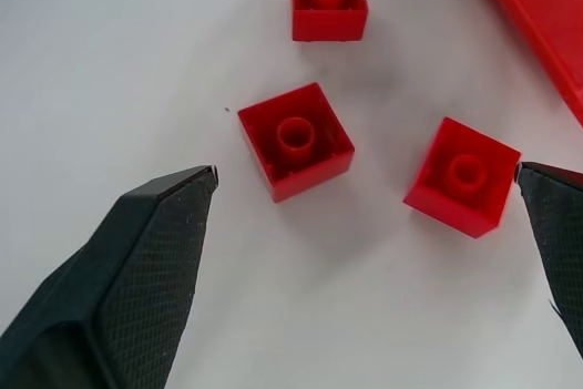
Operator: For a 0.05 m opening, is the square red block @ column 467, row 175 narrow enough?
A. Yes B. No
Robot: A. Yes
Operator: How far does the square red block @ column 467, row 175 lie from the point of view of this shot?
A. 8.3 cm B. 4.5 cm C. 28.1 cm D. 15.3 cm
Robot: D. 15.3 cm
